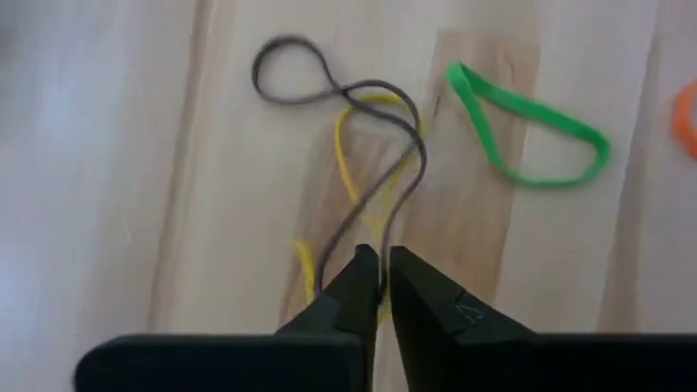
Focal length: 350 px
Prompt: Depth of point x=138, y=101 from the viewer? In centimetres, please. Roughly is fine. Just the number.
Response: 15

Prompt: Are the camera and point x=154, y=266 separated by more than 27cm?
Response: no

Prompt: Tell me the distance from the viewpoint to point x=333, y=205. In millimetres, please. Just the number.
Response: 147

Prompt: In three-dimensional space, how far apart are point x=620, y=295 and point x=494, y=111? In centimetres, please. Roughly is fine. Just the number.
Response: 9

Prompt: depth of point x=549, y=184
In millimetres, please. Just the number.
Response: 144

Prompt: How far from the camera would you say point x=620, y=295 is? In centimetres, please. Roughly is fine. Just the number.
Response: 14

